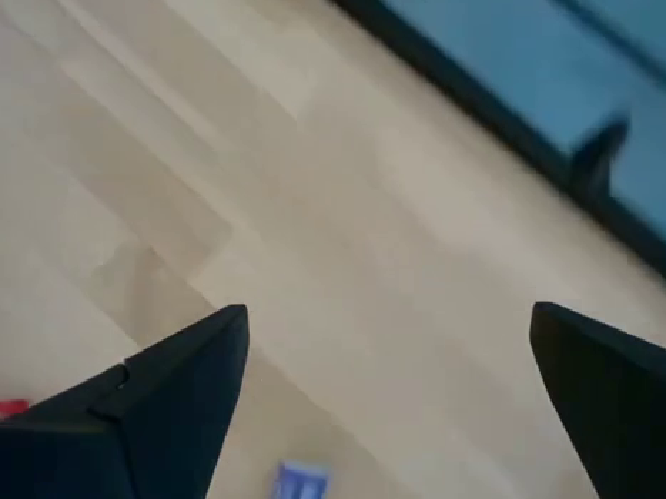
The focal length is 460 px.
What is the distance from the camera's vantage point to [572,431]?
9.0cm

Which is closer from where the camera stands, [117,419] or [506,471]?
[117,419]

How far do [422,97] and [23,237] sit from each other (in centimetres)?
30.1

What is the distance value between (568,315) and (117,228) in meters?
0.29

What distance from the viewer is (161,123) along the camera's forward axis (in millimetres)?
337

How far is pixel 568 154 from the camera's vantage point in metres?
0.35

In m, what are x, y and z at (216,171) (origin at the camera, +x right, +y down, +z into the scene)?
(-0.082, -0.055, 0.332)

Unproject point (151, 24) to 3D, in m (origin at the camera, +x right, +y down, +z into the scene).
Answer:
(-0.138, -0.172, 0.357)

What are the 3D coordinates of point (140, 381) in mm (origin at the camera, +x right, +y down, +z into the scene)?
(-28, 19, 69)

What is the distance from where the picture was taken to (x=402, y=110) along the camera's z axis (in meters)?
0.36

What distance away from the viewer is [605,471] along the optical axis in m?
0.08

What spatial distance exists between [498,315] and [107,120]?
0.31 metres

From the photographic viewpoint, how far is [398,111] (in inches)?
14.22

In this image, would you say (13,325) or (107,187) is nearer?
(13,325)

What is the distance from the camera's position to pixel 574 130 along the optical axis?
371mm

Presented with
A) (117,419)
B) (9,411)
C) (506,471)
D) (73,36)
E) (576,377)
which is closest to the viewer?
(117,419)

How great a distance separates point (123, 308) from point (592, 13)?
0.46 metres

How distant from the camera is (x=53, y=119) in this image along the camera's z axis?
0.33 metres

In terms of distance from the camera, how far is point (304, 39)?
369mm

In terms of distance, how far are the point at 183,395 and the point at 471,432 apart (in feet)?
0.90

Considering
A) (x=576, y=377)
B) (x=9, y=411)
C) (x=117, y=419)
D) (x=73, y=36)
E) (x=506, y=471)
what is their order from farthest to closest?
(x=73, y=36)
(x=506, y=471)
(x=9, y=411)
(x=576, y=377)
(x=117, y=419)

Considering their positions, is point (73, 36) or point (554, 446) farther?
point (73, 36)

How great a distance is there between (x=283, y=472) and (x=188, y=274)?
0.451 ft
